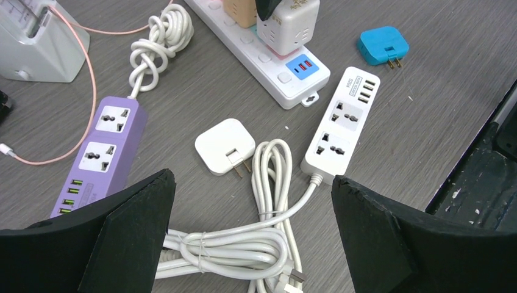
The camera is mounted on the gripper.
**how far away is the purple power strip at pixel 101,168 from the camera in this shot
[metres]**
0.291 m

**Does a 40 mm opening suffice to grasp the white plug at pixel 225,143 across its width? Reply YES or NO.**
NO

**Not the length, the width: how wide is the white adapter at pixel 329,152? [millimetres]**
48 mm

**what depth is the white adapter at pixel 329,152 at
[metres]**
0.304 m

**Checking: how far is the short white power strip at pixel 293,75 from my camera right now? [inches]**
13.7 in

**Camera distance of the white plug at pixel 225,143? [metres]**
0.321 m

